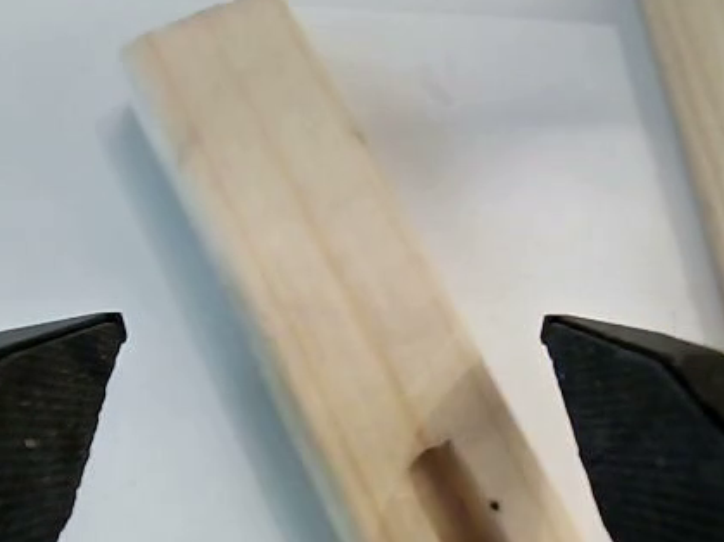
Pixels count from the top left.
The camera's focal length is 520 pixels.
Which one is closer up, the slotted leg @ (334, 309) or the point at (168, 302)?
slotted leg @ (334, 309)

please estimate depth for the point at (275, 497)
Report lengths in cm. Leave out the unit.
11.8

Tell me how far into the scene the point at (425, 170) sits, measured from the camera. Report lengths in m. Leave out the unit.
0.155

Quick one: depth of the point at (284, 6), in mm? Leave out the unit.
126

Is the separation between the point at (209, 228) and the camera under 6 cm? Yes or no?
No.

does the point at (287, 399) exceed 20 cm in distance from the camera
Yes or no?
No.

